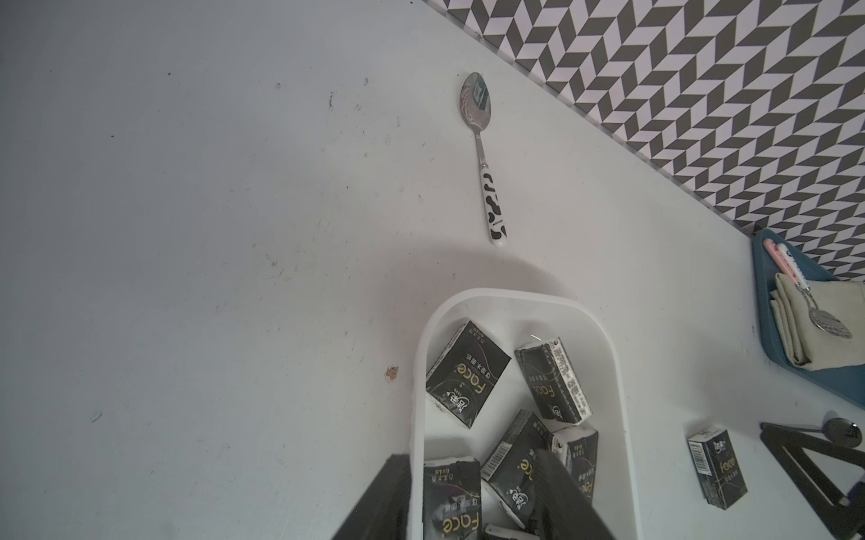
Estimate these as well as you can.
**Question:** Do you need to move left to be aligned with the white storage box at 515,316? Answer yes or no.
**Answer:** no

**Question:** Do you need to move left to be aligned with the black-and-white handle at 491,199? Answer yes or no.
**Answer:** no

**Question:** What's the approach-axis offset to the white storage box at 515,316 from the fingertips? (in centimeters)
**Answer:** 16.2 cm or so.

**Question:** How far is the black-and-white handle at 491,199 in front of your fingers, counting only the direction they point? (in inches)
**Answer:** Something like 10.1 in.

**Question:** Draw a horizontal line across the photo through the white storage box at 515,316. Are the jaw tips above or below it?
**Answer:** In the photo, the jaw tips are below the white storage box at 515,316.

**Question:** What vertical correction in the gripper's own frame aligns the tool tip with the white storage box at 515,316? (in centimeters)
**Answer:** It's 5.9 cm down in the gripper's frame.

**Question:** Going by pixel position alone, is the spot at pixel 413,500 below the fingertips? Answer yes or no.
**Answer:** Yes.

